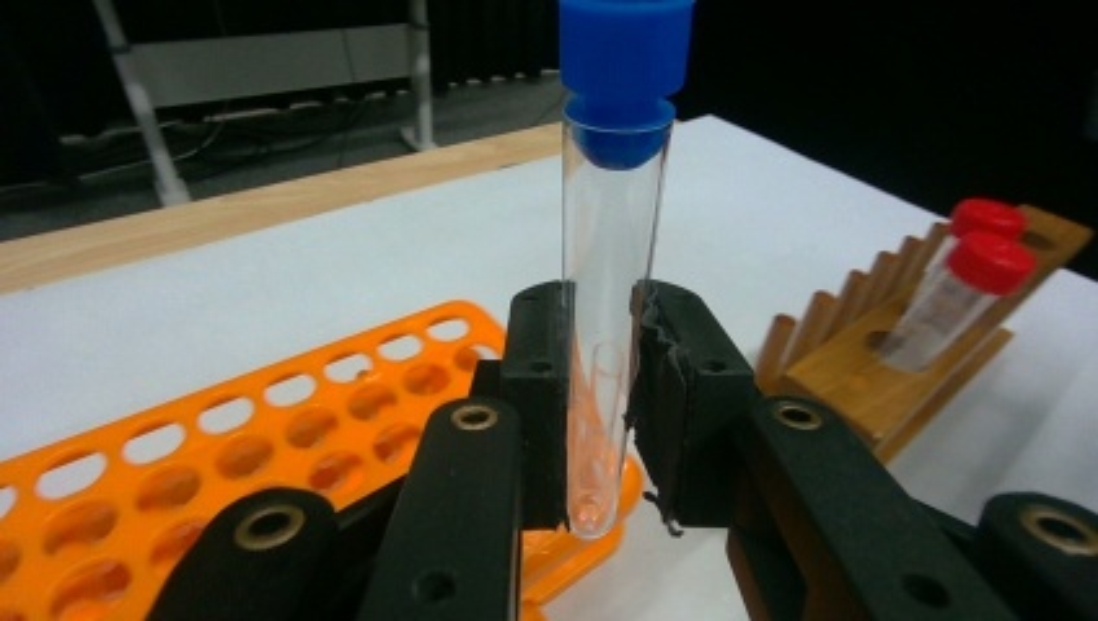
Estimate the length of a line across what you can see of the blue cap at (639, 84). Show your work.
True size ≈ 1.2 cm
Endpoints: (565, 84), (682, 84)
Size in the image = 682 − 565 = 117 px
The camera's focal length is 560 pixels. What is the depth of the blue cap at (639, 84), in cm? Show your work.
Depth = focal length × true size / size in the image = 560 × 1.2 / 117 = 5.7 cm
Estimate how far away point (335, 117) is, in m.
2.03
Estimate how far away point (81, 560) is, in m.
0.16
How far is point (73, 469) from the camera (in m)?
0.23
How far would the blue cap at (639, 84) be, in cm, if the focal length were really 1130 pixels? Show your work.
Depth = focal length × true size / size in the image = 1130 × 1.2 / 117 = 11.6 cm
